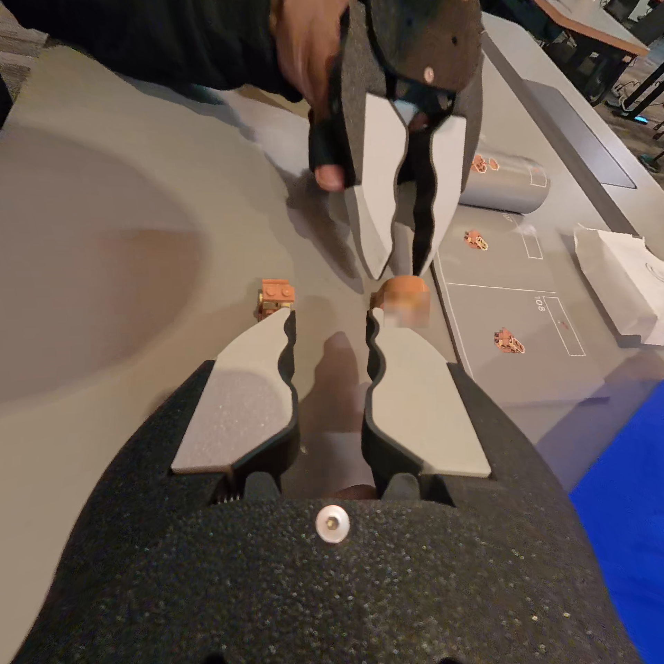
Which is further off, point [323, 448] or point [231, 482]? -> Point [323, 448]
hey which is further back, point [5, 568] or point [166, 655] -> Point [5, 568]
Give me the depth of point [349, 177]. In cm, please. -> 15.2cm
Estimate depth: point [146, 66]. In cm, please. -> 22.2cm
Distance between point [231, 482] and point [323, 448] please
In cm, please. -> 9.3cm
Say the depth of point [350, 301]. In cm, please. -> 19.5cm
